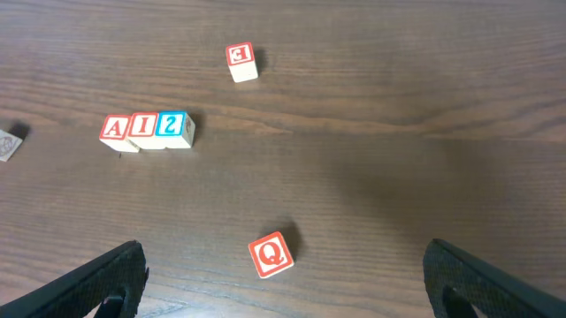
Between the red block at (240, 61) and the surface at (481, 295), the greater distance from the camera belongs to the red block at (240, 61).
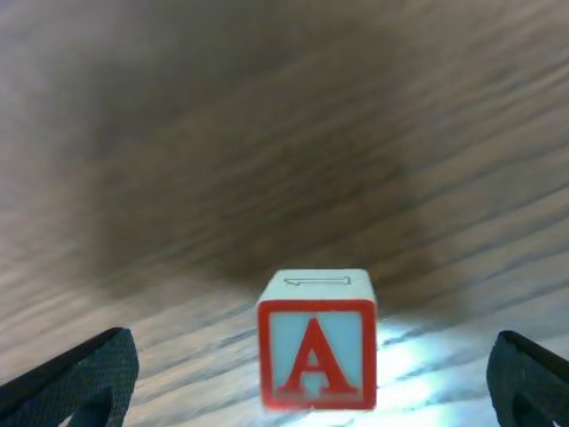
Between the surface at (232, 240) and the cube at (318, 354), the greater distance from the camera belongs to the surface at (232, 240).
